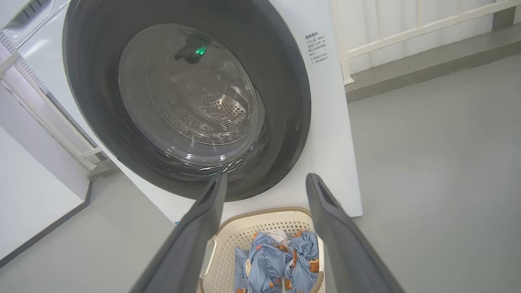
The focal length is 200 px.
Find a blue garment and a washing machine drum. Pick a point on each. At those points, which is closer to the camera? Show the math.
Blue garment: pixel (270, 255), depth ~ 49.2 cm
Washing machine drum: pixel (185, 68), depth ~ 40.0 cm
Compare the depths: 40.0 < 49.2
Answer: washing machine drum
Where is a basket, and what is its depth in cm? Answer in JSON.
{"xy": [288, 219], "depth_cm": 55.0}
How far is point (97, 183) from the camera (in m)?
1.67
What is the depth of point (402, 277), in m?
0.44
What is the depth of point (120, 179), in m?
1.56
